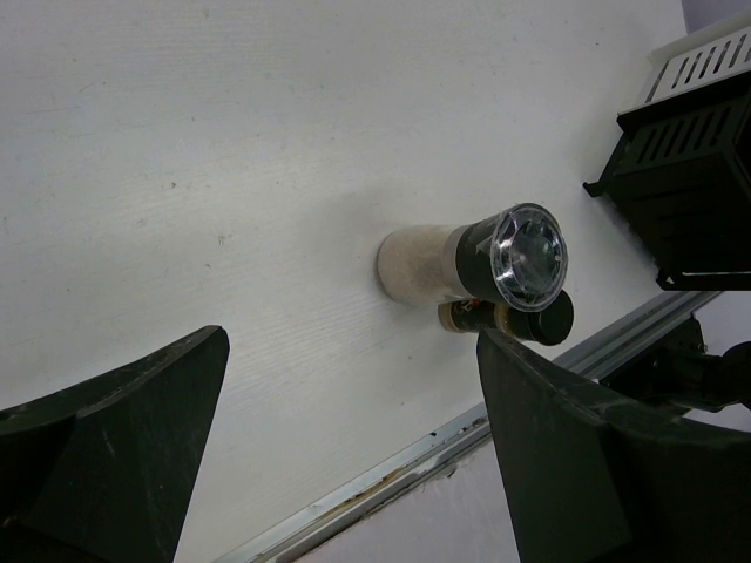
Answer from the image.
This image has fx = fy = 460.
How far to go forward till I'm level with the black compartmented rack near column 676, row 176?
~0.262 metres
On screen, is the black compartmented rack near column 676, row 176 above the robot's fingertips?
yes
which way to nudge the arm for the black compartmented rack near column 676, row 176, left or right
right
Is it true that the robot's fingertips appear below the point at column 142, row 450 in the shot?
no
